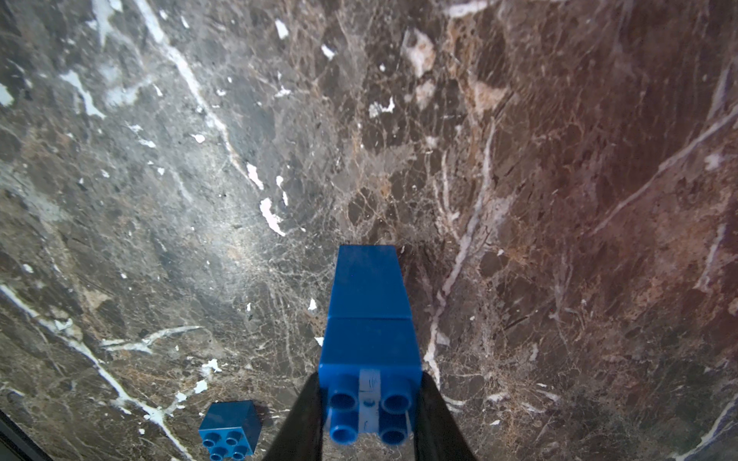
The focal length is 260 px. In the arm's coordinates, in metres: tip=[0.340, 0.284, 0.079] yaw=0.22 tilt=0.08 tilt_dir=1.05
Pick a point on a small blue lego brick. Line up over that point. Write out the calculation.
Small blue lego brick: pixel (229, 429)
Spot straight below the gripper: (367, 384)
Offset right in the picture: about -0.093 m
Offset up in the picture: about -0.104 m
Picture right, in the arm's axes = (cos(yaw), sin(yaw)) = (cos(0.22), sin(0.22)) = (0.976, 0.218)
Picture up, in the arm's axes = (-sin(yaw), cos(yaw)) = (-0.218, 0.976)
Move = offset right * picture right + offset up * picture up = -0.093 * (0.976, 0.218) + (-0.104) * (-0.218, 0.976) = (-0.068, -0.122) m
Target = tip + move = (0.340, 0.284) + (-0.068, -0.122) = (0.272, 0.162) m
Length of the move = sqrt((-0.068)^2 + (-0.122)^2) = 0.140 m
Lined up before moving (within 0.02 m)? 0.140 >= 0.02, so no
